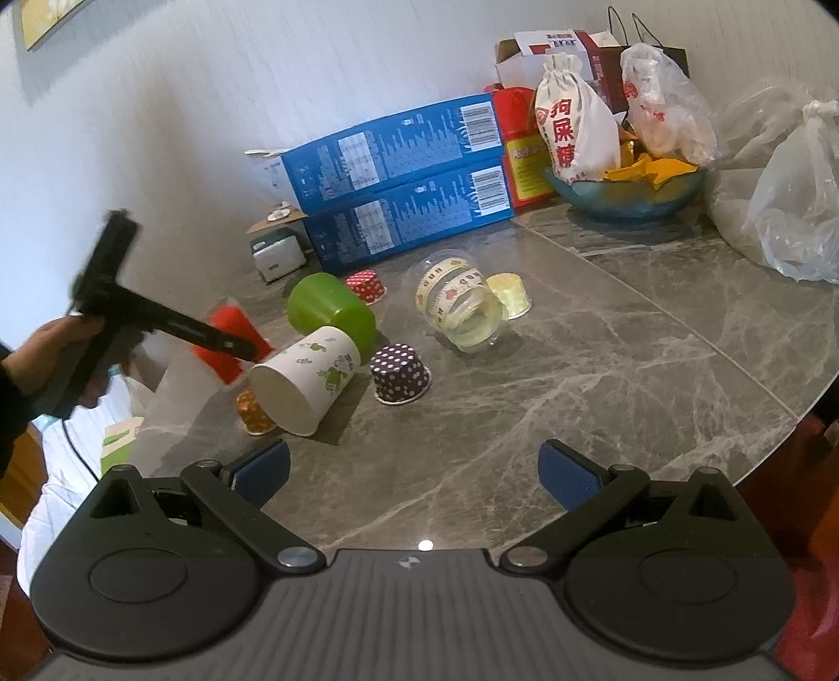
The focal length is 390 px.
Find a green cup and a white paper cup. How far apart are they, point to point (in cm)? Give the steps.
Green cup: pixel (319, 301), depth ~ 36.8 cm
White paper cup: pixel (298, 384), depth ~ 27.5 cm
Offset across the image ~ 7.2 cm
Depth offset = 36.8 - 27.5 = 9.3 cm
Straight-line distance = sqrt(offset across the image**2 + depth offset**2) = sqrt(7.2**2 + 9.3**2) = 11.8 cm
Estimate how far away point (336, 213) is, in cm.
52.5
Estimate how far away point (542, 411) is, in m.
0.26
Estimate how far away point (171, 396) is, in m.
0.44
